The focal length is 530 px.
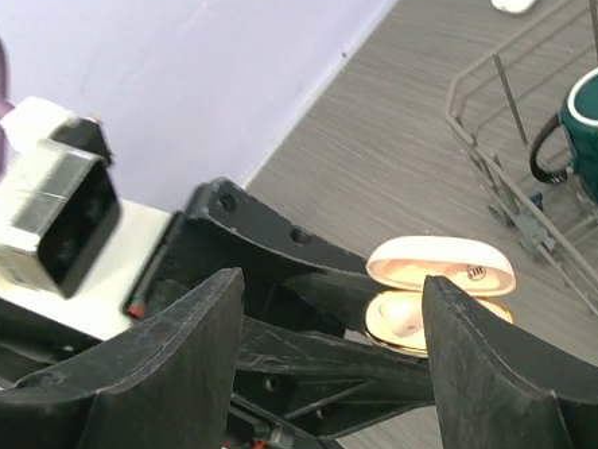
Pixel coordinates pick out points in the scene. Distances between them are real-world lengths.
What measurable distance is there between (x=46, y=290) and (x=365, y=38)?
646mm

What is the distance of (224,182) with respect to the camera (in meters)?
0.215

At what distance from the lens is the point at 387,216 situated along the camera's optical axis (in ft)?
1.880

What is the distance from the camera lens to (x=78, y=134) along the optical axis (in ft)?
0.621

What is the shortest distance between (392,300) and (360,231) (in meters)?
0.389

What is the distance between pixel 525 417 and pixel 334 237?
532mm

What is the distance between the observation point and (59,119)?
19.2cm

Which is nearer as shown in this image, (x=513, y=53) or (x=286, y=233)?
(x=286, y=233)

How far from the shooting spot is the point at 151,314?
0.183 m

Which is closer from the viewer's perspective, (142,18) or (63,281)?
(63,281)

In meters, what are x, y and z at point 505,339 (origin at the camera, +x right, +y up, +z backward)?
(0.037, -0.021, -0.093)

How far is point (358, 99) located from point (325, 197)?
148 mm

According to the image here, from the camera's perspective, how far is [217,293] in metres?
0.129

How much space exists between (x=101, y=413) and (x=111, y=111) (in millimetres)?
622

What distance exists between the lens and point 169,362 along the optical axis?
0.092 metres

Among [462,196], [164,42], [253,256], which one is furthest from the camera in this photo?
[164,42]

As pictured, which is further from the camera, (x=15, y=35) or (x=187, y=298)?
(x=15, y=35)

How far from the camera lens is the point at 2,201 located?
0.171 m

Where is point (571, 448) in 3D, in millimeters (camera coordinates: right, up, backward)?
(28, -23, -52)

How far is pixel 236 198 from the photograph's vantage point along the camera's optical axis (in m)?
0.215

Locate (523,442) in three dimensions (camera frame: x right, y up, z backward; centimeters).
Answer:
(2.9, -2.8, -6.6)

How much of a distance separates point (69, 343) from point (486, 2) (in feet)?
2.047

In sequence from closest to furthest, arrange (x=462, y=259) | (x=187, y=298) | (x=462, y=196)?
(x=187, y=298)
(x=462, y=259)
(x=462, y=196)
